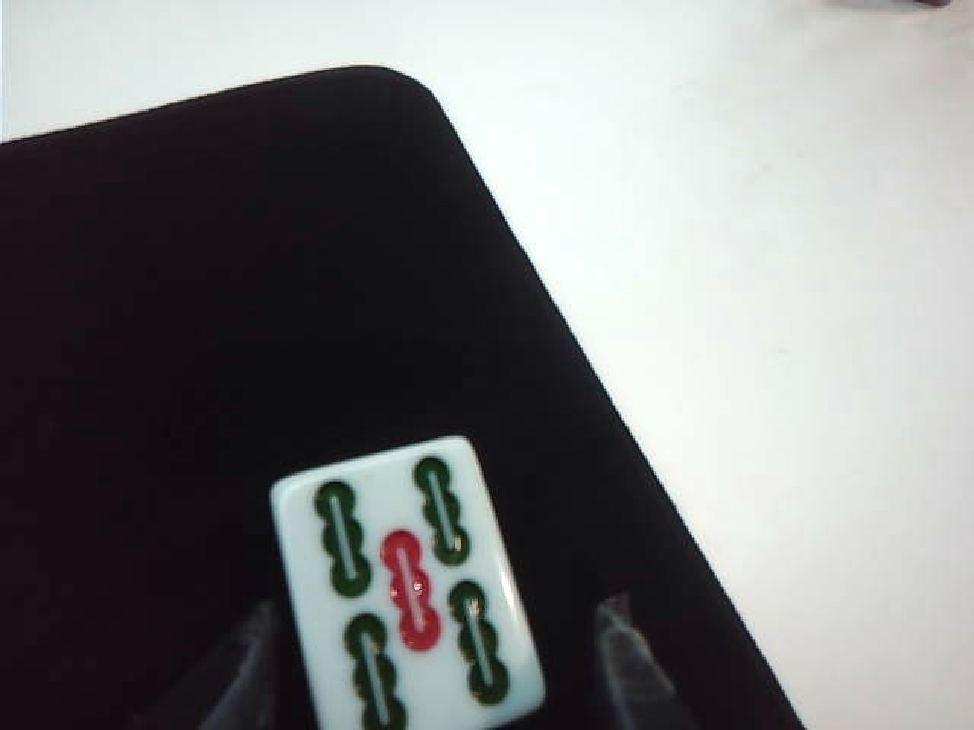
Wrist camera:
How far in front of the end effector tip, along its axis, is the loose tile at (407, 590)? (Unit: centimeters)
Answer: Estimated 1.0 centimeters.
